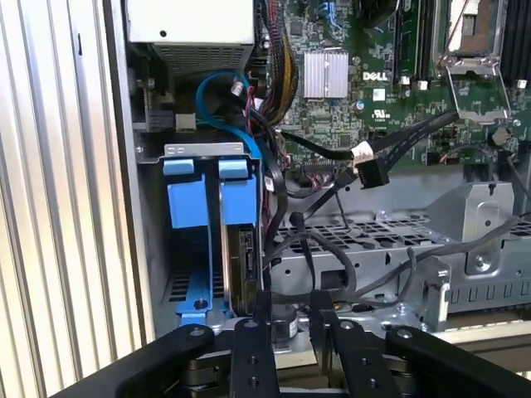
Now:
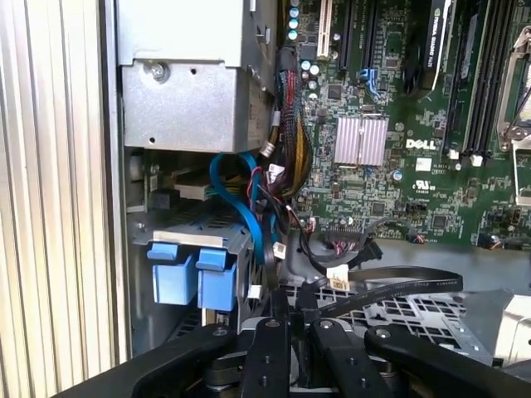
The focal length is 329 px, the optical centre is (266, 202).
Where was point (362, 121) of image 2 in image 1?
[326, 55]
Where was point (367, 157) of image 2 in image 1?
[333, 89]
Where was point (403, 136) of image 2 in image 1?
[360, 69]
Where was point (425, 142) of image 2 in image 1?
[378, 74]
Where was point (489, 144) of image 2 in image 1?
[429, 72]
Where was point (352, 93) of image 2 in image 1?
[312, 29]
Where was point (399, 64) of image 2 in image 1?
[351, 1]
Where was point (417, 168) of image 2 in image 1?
[374, 99]
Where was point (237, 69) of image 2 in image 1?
out of view
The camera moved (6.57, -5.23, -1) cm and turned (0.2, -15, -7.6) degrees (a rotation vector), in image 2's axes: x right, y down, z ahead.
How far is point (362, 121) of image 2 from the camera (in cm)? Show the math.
Same point in image 1: (326, 55)
Lens distortion: small
Without the rotation = (326, 55) rotated by (-0.2, 15, 7.6) degrees = (443, 58)
Parallax in x = 443 - 362 = 81 px
Pixels from centre = 443 - 266 = 177 px
Depth = (focal length × move right - pixels from centre × move ahead) / parallax = (329 × 6.57 - 177 × (-1)) / 81 = (2161.53 - (-177)) / 81 = 2338.53 / 81 = 28.9 cm
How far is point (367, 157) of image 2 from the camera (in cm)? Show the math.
Same point in image 1: (333, 89)
Lens distortion: small
Without the rotation = (333, 89) rotated by (-0.2, 15, 7.6) degrees = (446, 96)
Parallax in x = 446 - 367 = 79 px
Pixels from centre = 446 - 266 = 180 px
Depth = (focal length × move right - pixels from centre × move ahead) / parallax = (329 × 6.57 - 180 × (-1)) / 79 = (2161.53 - (-180)) / 79 = 2341.53 / 79 = 29.6 cm
